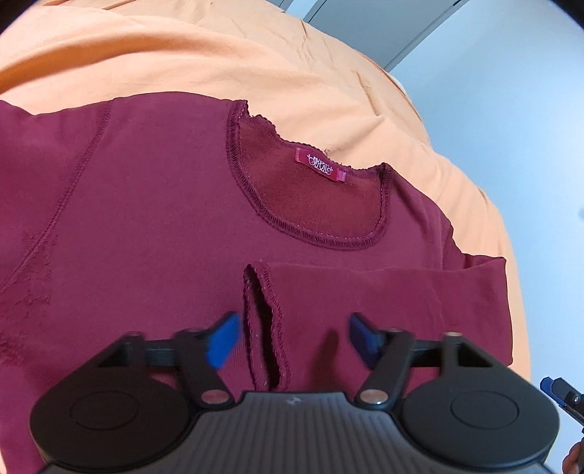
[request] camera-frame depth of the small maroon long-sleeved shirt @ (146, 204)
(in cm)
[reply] Around 13.9 cm.
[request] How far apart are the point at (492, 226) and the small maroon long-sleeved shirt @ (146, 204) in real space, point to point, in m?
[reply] Around 0.563 m.
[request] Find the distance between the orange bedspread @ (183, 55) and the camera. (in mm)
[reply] Around 195 mm.
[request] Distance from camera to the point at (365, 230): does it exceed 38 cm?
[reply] No.
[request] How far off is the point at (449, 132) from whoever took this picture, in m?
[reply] Around 1.700 m.
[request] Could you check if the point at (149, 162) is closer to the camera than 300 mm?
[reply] Yes.
